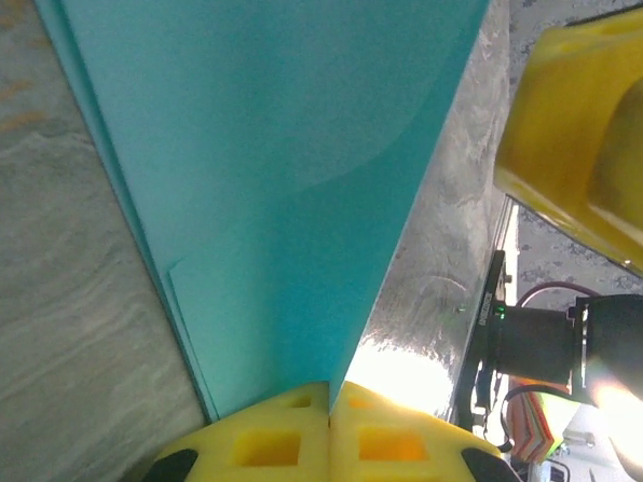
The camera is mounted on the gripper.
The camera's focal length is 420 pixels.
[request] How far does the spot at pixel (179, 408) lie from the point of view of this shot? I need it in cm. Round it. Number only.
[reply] 7
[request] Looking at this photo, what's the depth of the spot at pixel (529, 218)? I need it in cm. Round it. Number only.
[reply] 64
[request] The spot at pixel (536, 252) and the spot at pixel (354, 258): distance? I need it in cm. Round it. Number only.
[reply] 64
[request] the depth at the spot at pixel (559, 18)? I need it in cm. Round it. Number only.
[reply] 49
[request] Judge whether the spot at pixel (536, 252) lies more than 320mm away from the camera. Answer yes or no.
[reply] yes
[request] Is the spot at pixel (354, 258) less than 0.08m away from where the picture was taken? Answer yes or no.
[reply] no
